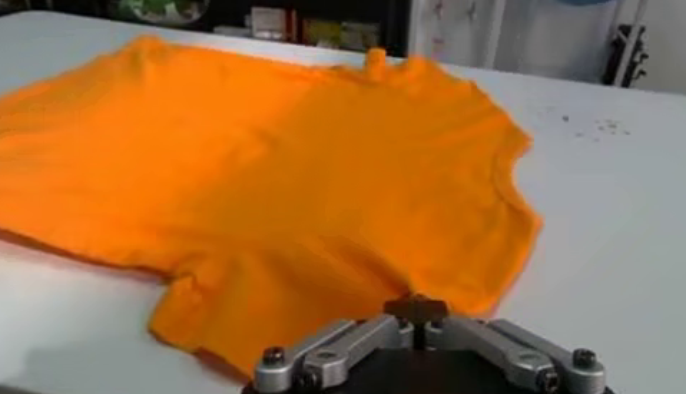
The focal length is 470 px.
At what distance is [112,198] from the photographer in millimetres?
381

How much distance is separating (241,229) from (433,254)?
14.0cm

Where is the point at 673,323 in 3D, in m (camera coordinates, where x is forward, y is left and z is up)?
(0.279, -0.212, -0.081)

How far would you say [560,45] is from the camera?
179.6 cm

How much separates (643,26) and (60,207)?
2.01m

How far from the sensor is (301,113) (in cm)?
52.6

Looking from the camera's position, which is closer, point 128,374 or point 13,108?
point 128,374

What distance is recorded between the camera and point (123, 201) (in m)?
0.38

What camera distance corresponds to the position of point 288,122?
0.50 metres

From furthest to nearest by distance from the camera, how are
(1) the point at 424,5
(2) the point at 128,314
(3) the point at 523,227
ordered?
(1) the point at 424,5 > (3) the point at 523,227 > (2) the point at 128,314

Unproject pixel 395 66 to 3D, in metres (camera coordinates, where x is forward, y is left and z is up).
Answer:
(0.644, -0.074, 0.180)

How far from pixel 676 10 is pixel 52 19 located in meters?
1.96

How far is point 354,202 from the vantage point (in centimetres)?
38.3

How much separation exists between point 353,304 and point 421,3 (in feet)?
4.66

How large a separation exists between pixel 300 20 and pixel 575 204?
1.77 m

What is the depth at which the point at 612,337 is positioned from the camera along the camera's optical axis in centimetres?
27.1

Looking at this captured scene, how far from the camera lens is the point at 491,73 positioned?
66.8cm

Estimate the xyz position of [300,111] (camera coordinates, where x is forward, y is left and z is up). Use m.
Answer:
(0.530, 0.047, 0.096)

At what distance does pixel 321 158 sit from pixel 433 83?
24.2cm

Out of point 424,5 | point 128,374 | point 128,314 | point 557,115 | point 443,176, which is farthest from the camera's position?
point 424,5

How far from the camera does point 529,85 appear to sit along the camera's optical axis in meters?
0.63

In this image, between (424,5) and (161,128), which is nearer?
(161,128)

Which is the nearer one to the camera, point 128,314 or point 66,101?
point 128,314
